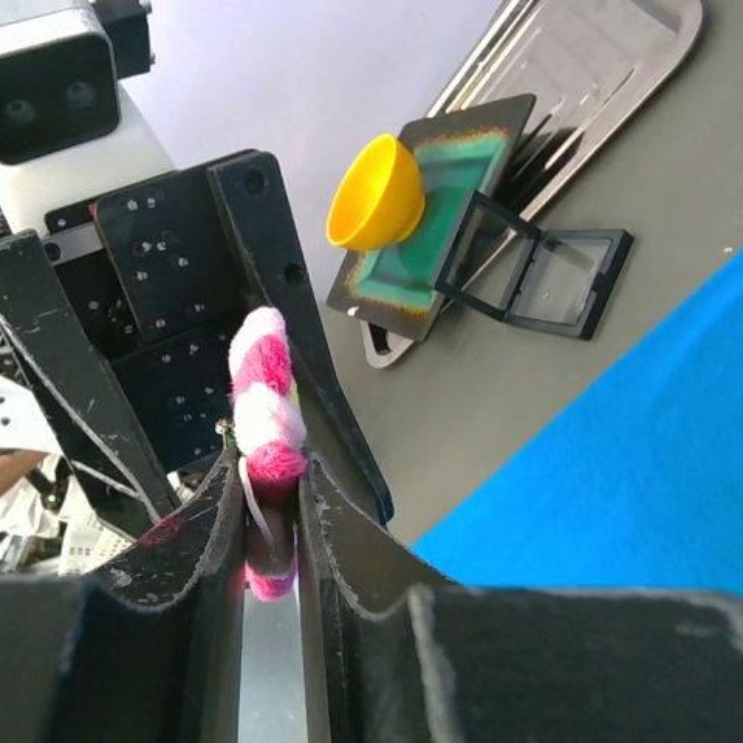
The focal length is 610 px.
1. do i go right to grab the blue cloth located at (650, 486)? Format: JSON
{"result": true}
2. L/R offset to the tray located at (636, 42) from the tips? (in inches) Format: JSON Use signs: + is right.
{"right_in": 9.5}
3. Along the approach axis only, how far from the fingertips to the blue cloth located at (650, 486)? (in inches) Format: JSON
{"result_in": 2.7}
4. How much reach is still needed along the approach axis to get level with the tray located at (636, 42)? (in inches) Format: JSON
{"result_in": 14.1}
